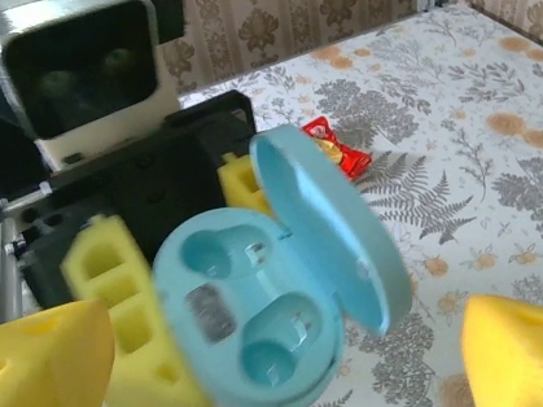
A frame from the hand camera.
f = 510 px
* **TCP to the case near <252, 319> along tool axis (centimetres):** 2.6
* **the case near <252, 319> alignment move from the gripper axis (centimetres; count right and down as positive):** [-0.8, 2.5]
